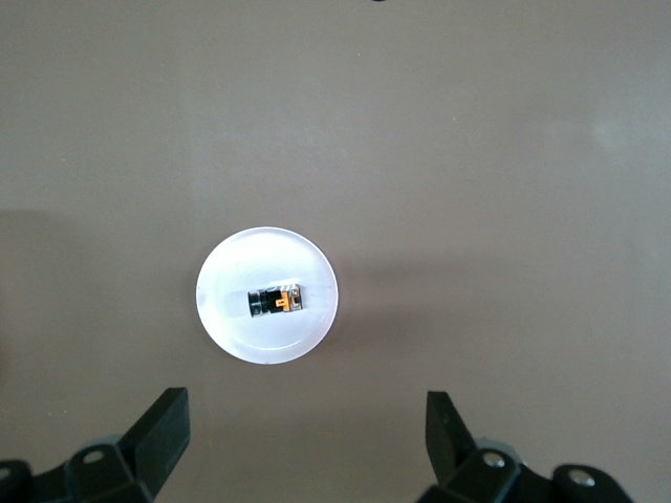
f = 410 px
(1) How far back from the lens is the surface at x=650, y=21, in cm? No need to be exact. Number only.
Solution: 54
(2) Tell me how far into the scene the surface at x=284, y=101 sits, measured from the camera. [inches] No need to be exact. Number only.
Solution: 21
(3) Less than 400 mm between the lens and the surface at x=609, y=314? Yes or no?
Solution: No.
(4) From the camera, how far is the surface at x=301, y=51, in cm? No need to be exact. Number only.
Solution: 52
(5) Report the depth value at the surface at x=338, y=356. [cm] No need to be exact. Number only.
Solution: 57
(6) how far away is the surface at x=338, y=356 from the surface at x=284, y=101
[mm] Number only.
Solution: 351
